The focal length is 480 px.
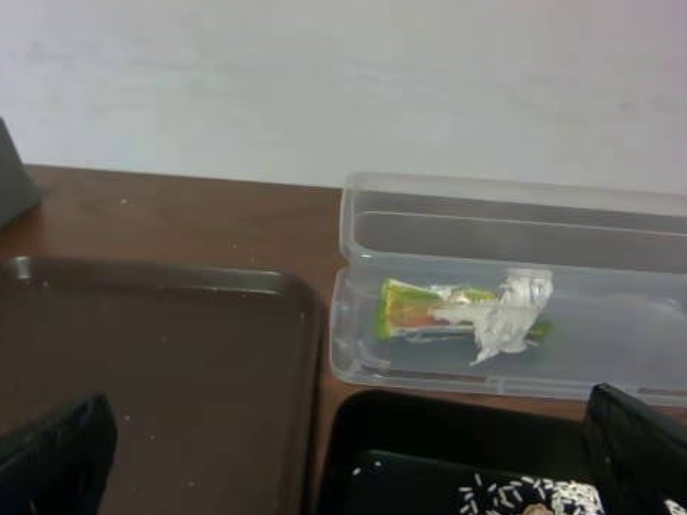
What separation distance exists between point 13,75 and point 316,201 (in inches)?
15.90

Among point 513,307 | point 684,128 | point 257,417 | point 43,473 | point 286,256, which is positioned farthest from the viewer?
point 684,128

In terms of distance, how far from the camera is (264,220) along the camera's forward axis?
20.77 inches

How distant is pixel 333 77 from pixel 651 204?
1.147ft

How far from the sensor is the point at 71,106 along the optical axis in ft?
1.938

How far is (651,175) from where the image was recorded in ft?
1.901

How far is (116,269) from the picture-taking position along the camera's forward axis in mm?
416

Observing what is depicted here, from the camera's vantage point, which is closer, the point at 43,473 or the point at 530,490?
the point at 43,473

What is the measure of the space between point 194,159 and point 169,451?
0.429m

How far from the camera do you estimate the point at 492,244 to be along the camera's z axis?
15.98 inches

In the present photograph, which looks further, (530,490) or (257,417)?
(257,417)

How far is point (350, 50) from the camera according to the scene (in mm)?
534

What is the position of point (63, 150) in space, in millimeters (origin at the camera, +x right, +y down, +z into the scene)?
(-370, -142, 622)

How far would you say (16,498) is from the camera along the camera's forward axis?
0.069m

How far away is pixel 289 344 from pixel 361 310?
0.246 ft

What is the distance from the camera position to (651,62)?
51.6 centimetres

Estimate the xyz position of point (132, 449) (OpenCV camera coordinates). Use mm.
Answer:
(-121, 111, 272)

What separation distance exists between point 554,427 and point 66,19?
632mm

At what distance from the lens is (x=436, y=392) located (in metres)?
0.322

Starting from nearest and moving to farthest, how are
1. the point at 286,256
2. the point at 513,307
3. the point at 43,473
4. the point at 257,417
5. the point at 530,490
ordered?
the point at 43,473
the point at 530,490
the point at 257,417
the point at 513,307
the point at 286,256

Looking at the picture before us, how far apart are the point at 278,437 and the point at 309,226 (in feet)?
0.912

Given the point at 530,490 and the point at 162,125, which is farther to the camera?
the point at 162,125

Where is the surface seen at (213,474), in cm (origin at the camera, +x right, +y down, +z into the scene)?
(-7.2, 12.0, 26.2)
